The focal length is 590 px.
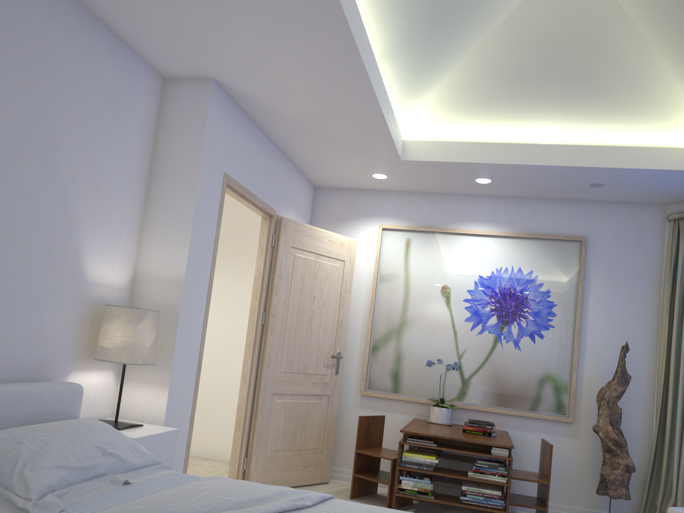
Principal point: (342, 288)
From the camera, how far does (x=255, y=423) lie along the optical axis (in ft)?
14.0

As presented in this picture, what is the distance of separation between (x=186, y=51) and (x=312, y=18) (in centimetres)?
80

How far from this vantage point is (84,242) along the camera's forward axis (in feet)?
9.22

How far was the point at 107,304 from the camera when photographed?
3.03 metres

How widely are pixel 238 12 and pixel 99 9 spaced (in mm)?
664

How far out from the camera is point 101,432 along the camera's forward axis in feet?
7.63

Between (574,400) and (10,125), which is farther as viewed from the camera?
(574,400)

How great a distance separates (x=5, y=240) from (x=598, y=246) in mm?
4124

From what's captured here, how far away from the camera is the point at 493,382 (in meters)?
4.75

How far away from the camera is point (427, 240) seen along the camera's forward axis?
501cm

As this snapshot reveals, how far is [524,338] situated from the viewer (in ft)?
15.5

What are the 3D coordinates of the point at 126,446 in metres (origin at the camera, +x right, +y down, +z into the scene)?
(-0.88, 0.65, 2.41)

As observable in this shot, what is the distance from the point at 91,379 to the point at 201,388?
2405 mm

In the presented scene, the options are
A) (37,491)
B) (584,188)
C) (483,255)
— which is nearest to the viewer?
(37,491)

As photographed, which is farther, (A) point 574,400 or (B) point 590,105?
(A) point 574,400

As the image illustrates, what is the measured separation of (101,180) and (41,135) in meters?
0.43

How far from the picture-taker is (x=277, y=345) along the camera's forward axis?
4.38 metres

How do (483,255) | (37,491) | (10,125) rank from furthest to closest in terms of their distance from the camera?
(483,255) → (10,125) → (37,491)

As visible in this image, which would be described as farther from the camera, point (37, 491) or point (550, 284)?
point (550, 284)

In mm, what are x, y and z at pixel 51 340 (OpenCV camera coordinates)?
(-1304, 233, 2652)

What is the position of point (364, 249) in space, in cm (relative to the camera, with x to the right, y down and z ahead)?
(19, -34, 514)

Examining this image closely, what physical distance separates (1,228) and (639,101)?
146 inches

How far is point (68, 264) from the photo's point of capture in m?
2.72
